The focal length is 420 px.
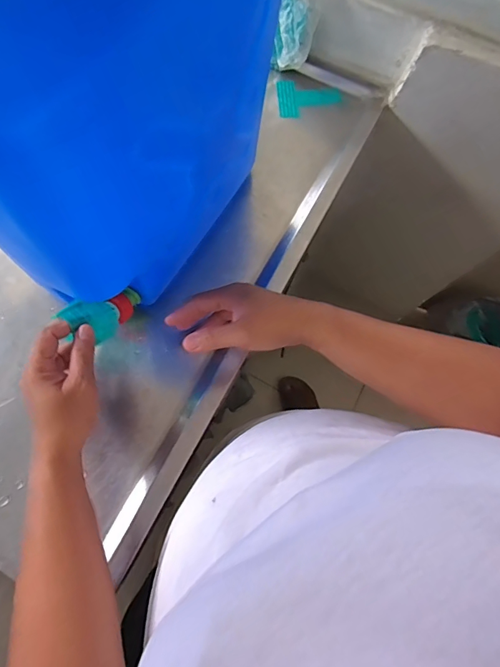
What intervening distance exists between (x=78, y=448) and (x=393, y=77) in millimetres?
652

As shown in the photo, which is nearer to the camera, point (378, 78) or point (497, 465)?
point (497, 465)

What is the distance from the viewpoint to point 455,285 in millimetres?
1334

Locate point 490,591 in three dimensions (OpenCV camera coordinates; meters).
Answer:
(0.090, 0.096, 0.177)

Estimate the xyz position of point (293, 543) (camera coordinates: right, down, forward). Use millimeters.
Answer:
(21, 106, 228)

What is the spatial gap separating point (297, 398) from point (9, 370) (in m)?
1.011

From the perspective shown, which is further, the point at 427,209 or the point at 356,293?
the point at 356,293

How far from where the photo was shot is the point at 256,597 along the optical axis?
212mm

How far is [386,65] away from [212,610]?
684 millimetres

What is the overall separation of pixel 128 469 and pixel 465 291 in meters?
1.211

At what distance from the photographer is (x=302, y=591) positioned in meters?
0.207

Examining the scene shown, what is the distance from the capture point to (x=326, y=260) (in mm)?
1033

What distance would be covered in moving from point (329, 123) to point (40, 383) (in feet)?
1.772

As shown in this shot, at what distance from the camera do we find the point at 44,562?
334mm

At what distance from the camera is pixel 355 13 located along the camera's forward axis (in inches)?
21.59

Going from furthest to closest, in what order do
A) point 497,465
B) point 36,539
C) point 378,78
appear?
point 378,78
point 36,539
point 497,465

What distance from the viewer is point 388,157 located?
0.712m

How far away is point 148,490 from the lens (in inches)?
18.48

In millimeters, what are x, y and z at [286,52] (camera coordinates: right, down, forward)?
(52, -408, 574)

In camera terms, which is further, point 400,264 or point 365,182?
point 400,264

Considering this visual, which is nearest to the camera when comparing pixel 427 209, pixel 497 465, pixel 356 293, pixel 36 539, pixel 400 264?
pixel 497 465

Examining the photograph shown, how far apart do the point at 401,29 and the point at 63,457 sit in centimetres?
65.9

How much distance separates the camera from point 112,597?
1.176 ft
